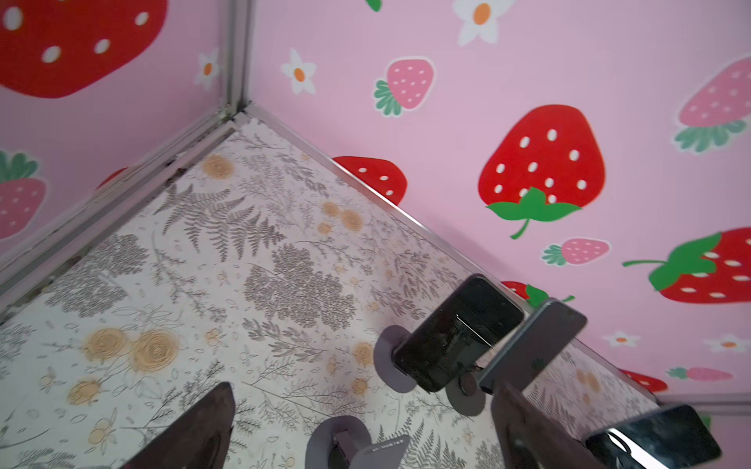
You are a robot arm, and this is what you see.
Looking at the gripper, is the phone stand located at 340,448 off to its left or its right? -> Left
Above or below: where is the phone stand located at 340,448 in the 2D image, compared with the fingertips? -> Below
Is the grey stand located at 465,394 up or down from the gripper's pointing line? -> Down
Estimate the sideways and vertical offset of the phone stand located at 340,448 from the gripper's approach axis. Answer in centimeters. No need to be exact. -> 2 cm left, 23 cm down
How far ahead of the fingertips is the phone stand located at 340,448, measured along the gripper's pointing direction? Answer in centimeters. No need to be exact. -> 10 cm
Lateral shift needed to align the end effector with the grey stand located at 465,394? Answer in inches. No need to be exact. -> 6 in right
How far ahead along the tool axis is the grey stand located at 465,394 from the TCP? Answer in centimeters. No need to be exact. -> 21 cm
